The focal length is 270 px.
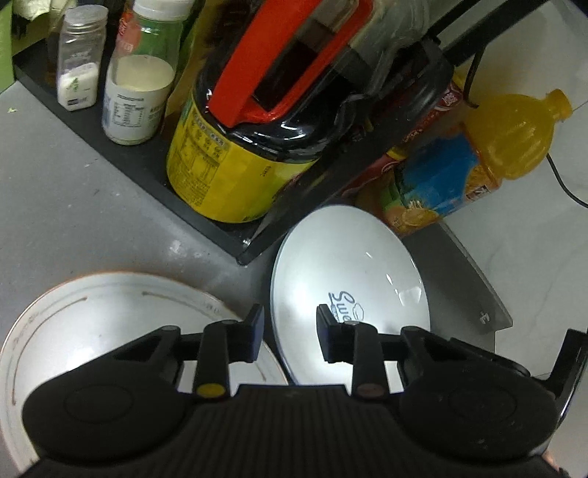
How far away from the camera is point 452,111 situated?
0.214 m

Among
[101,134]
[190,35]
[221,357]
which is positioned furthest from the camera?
[101,134]

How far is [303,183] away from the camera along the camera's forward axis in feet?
0.514

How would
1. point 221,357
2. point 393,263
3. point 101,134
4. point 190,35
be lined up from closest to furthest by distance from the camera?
point 221,357, point 190,35, point 101,134, point 393,263

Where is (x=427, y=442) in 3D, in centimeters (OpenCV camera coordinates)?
(2.7, 3.9, 3.9)

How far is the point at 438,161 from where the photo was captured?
22.9 cm

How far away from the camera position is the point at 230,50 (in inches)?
4.72

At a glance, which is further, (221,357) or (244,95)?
(244,95)

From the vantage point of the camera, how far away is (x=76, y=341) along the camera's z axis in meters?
0.122

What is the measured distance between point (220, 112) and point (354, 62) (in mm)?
71

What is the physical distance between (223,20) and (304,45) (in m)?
0.081

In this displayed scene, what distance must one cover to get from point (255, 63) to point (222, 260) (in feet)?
0.503

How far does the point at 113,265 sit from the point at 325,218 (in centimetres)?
18.2

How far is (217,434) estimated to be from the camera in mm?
43

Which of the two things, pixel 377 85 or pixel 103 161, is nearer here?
pixel 377 85

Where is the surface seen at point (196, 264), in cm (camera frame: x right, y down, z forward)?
(-7.5, 1.5, 20.2)

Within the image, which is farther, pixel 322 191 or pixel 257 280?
pixel 257 280

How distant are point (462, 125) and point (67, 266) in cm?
35.4

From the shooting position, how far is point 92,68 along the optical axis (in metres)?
0.144

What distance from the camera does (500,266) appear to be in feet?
1.248

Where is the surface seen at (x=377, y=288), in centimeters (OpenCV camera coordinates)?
(9.3, 4.7, 28.7)

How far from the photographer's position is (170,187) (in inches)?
7.37

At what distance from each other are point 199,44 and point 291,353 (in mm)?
232
